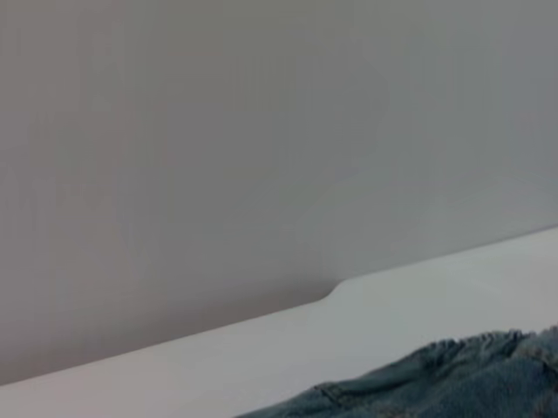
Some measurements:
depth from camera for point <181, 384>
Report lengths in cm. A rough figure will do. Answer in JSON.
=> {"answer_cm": 34}
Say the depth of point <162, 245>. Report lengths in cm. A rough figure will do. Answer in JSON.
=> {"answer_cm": 38}
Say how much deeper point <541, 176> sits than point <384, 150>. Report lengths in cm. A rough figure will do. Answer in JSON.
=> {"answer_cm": 14}
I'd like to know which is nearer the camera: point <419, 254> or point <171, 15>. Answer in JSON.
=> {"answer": "point <171, 15>"}
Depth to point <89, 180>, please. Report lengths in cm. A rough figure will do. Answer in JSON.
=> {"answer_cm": 34}
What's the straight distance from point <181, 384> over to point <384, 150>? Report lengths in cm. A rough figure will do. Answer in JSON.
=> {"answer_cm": 27}
